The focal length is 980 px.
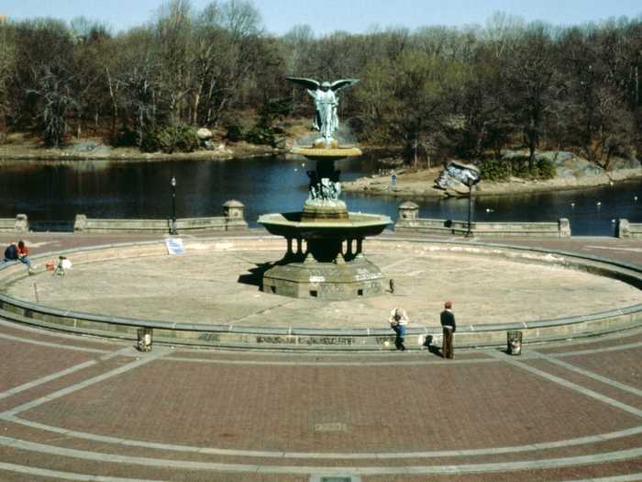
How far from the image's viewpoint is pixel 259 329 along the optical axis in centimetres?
2805

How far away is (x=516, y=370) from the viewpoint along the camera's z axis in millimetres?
25891

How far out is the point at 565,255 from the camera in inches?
1714

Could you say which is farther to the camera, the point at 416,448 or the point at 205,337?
the point at 205,337

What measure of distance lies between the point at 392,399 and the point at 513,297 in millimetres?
13784

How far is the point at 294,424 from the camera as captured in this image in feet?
69.9

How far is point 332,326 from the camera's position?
30984mm

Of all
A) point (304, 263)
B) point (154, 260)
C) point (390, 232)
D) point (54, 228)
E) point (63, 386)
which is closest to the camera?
point (63, 386)

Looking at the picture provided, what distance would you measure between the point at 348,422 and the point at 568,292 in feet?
58.8

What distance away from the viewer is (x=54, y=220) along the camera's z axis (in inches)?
2963

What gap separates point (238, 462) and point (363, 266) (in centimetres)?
1791

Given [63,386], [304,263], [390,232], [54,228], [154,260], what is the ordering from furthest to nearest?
[54,228] > [390,232] > [154,260] > [304,263] > [63,386]

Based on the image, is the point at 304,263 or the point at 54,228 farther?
the point at 54,228

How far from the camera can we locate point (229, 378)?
2480 centimetres

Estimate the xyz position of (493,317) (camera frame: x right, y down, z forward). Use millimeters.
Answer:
(5711, 2514, 32219)

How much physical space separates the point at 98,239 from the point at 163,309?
2014 centimetres

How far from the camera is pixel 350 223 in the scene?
3541 cm

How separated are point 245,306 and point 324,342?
6887mm

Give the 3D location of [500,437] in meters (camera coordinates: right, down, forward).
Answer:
(3.79, 4.15, 20.64)

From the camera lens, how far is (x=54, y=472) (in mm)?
18625

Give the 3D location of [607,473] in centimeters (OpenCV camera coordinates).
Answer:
(553, 448, 1881)

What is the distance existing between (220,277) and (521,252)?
47.1 ft

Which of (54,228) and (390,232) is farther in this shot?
(54,228)
